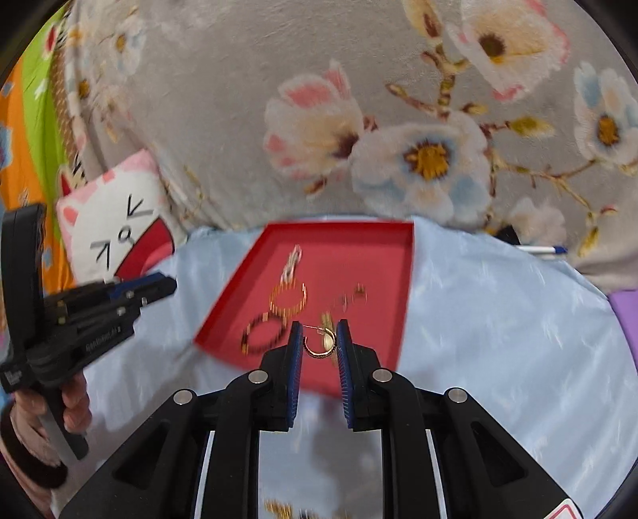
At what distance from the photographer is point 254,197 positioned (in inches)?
18.90

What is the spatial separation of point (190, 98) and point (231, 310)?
0.38m

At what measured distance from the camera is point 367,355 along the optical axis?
8.8 centimetres

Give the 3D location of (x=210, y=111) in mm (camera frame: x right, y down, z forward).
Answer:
(-193, -274, 339)

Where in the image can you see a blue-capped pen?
(542, 250)

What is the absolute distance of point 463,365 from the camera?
22.4 centimetres

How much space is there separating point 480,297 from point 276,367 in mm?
289

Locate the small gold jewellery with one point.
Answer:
(329, 353)

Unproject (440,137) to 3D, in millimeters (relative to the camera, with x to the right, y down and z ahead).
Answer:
(160, -173, 268)

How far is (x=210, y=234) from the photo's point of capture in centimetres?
58.6

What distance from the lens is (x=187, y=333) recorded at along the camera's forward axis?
34.4 cm

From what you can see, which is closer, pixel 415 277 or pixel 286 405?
pixel 286 405

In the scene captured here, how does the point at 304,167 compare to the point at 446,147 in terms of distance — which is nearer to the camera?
the point at 446,147

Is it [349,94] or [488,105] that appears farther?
[349,94]

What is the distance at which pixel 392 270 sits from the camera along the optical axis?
1.099ft

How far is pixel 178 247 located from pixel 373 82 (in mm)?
540

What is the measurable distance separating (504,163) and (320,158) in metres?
0.28

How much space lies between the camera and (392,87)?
0.780 ft

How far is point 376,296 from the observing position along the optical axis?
314 millimetres
